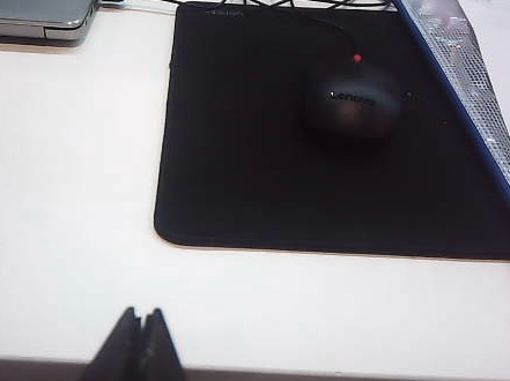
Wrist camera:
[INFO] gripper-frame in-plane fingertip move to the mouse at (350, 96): 4 inches to the right and 3 inches down.
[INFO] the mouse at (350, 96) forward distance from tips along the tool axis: 9 inches.
